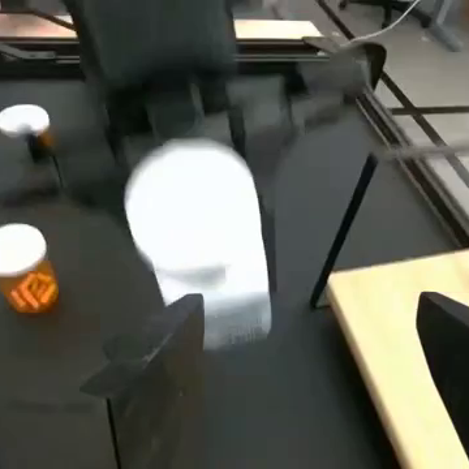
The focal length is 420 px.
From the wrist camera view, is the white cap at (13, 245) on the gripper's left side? yes
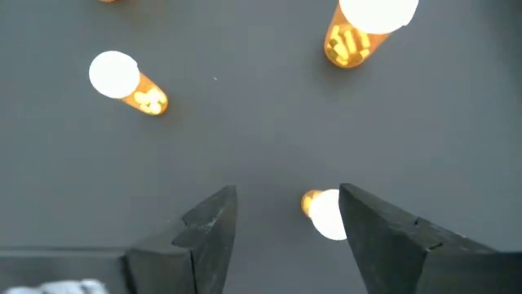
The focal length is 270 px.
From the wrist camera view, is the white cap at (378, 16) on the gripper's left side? no
